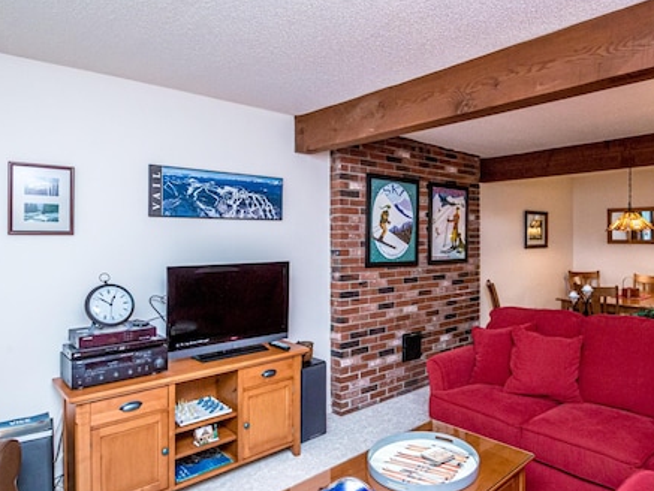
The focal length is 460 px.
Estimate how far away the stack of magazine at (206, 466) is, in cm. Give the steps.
Endpoints: (175, 478), (231, 457)
Physical size ≈ 35.1 cm
Size in pixels = sqrt((231 - 175)^2 + (478 - 457)^2) = 60 px
Depth = focal length * physical size / size in pixels = 460 * 35.1 / 60 = 269.1 cm
